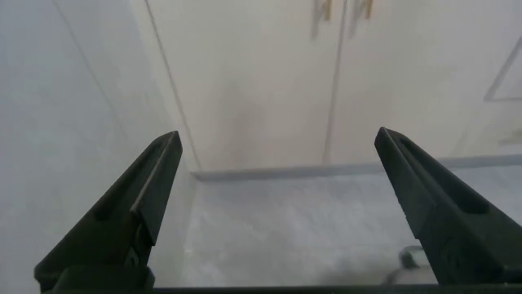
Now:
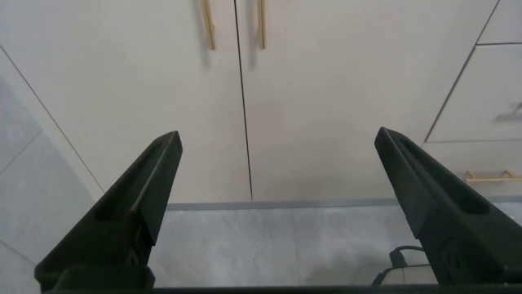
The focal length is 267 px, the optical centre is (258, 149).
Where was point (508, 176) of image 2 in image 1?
out of view
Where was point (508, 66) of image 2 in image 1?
out of view
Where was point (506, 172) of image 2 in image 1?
out of view
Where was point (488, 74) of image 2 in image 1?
out of view
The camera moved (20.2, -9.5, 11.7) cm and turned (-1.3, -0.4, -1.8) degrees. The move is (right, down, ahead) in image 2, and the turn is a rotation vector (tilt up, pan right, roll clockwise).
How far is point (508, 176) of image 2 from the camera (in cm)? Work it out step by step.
Match in image 1: out of view, so can't triangulate
Depth by eye ≈ 64.3 cm
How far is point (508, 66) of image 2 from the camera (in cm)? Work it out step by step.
Match in image 1: out of view, so can't triangulate
Depth by eye ≈ 44.1 cm
